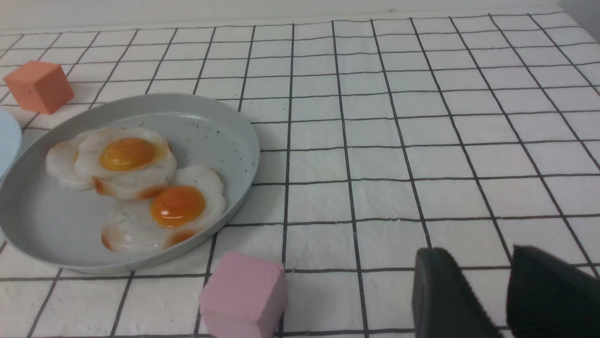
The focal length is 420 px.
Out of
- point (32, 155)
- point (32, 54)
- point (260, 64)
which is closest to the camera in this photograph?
point (32, 155)

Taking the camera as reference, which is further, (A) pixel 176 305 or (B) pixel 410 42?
(B) pixel 410 42

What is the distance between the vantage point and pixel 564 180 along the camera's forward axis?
0.315 m

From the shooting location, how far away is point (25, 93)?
39.1cm

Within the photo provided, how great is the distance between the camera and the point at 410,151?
1.130 feet

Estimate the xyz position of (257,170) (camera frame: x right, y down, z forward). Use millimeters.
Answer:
(-38, -5, 306)

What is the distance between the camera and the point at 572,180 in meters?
0.314

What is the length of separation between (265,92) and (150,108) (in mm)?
107

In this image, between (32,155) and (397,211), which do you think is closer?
(397,211)

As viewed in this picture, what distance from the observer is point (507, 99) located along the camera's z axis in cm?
39.2

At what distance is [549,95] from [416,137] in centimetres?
14.3

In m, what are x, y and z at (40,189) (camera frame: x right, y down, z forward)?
(-0.202, 0.009, 0.321)

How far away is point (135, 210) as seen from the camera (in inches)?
11.72

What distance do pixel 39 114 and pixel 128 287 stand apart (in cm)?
23.8

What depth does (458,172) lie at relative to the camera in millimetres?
325

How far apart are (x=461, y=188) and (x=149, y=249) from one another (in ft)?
0.727

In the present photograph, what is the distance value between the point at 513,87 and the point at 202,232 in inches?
12.63

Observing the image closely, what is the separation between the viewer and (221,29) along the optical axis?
519mm

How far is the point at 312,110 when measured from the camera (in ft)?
1.284

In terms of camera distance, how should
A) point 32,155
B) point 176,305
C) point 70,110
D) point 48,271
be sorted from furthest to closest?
point 70,110, point 32,155, point 48,271, point 176,305

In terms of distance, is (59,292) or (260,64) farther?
(260,64)

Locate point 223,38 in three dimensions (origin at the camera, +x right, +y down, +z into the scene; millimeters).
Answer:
(-101, -163, 502)

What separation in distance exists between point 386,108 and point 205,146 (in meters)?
0.165
